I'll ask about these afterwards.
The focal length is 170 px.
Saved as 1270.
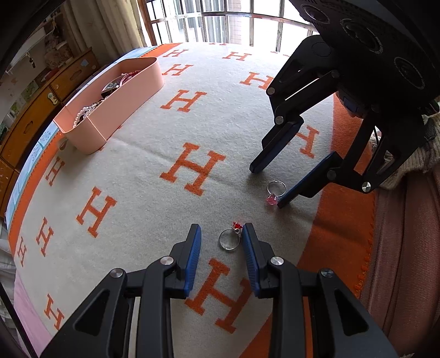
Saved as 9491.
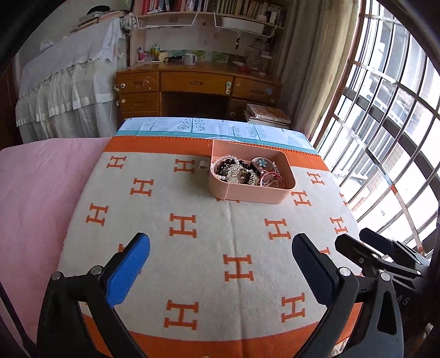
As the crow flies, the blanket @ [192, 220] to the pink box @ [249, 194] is 4.5 inches.
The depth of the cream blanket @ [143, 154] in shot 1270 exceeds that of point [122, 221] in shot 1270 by 1.2 inches.
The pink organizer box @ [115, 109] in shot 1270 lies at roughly 6.8 inches from the camera.
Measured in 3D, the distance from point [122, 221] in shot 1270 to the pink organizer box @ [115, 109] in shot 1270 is 5.6 inches.
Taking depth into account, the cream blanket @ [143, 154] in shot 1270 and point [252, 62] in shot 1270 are 9.9 inches apart.
